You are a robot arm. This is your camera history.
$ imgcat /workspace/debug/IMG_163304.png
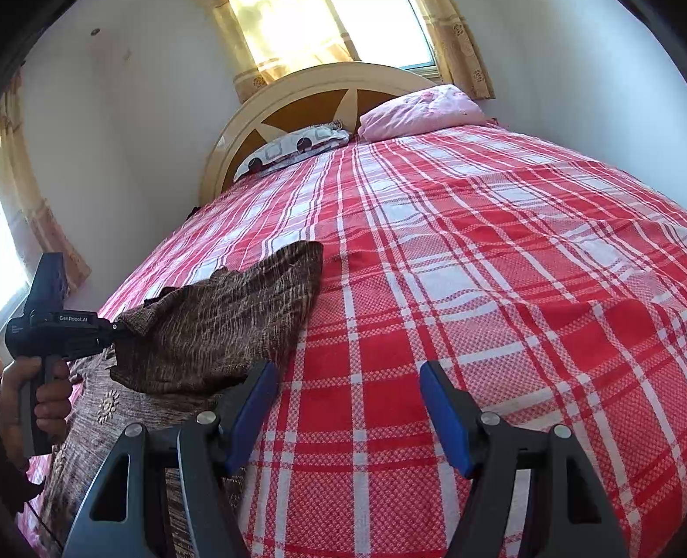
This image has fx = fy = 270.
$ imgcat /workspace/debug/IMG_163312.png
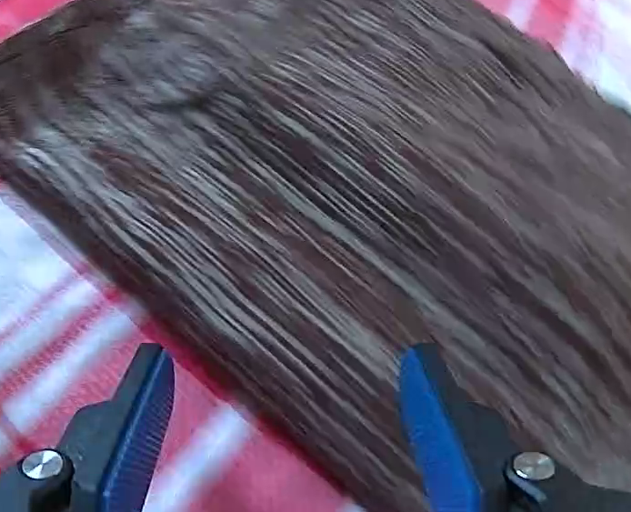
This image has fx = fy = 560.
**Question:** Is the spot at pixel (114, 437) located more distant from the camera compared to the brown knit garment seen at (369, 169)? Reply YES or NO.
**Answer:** NO

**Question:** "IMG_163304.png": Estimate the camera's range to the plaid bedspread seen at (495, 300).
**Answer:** 16.2 centimeters

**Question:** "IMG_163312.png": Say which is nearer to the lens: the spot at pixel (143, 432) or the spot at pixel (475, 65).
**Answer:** the spot at pixel (143, 432)

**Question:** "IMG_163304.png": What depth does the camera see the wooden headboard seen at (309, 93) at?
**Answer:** 129.6 centimeters

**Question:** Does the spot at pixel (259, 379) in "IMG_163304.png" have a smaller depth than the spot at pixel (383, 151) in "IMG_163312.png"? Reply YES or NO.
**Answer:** YES

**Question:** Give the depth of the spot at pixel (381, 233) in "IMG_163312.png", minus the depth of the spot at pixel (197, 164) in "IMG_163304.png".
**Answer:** -143.3 centimeters

